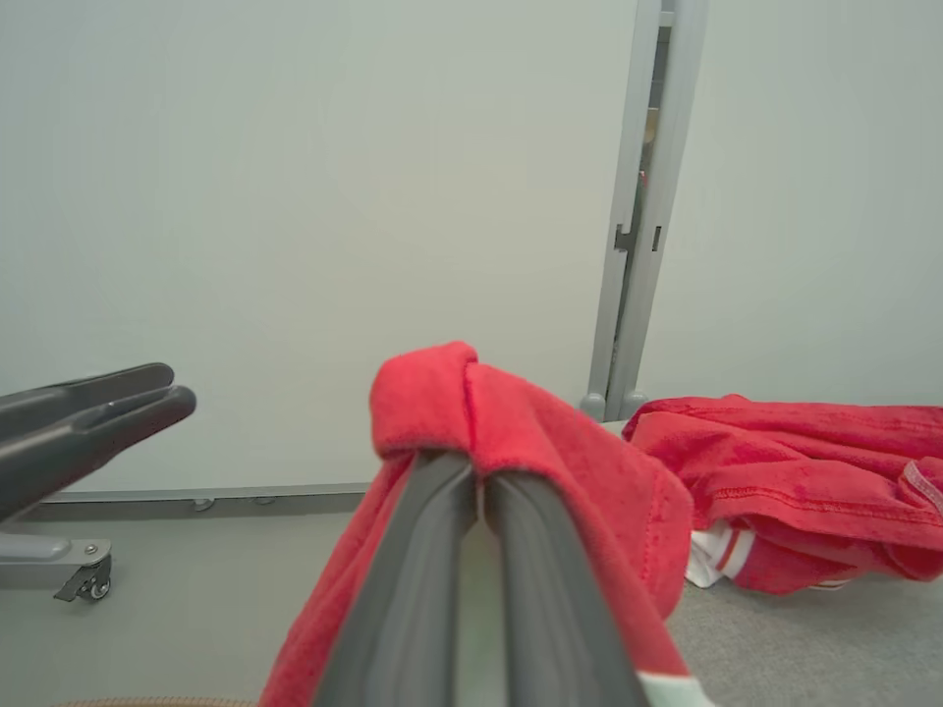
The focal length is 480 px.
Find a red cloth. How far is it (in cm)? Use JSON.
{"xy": [884, 489], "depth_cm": 23.2}
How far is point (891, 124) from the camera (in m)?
0.62
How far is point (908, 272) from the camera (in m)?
0.71
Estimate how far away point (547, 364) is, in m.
0.73
